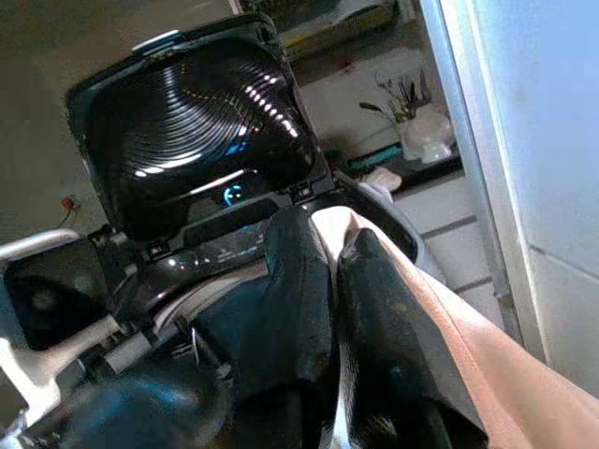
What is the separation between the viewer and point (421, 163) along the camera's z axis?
3.545ft

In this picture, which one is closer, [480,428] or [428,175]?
[480,428]

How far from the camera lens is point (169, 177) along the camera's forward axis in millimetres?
783

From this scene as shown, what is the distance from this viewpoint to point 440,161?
103.5cm

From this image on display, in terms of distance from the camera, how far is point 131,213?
80.7cm

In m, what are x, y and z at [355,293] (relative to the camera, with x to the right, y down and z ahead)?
(0.010, 0.014, 0.068)

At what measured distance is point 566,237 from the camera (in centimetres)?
30.3

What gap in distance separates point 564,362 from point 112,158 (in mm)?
817

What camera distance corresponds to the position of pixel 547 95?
265 millimetres

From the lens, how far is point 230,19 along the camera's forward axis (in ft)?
2.355

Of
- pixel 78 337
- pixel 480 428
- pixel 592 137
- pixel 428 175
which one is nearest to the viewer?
pixel 480 428

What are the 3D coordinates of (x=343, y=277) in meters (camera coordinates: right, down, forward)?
(0.009, 0.012, 0.074)

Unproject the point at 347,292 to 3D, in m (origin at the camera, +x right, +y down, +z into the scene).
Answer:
(0.009, 0.014, 0.070)

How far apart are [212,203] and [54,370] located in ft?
2.221

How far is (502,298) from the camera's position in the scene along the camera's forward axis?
0.415 metres

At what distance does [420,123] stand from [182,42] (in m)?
0.727

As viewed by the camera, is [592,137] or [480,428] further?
[592,137]

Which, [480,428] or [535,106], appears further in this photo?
[535,106]

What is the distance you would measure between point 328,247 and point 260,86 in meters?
0.705

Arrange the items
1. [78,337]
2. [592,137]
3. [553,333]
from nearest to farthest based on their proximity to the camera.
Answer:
[78,337] < [592,137] < [553,333]

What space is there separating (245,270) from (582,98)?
26.80 inches

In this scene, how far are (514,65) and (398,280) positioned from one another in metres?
0.292

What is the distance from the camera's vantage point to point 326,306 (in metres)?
0.064
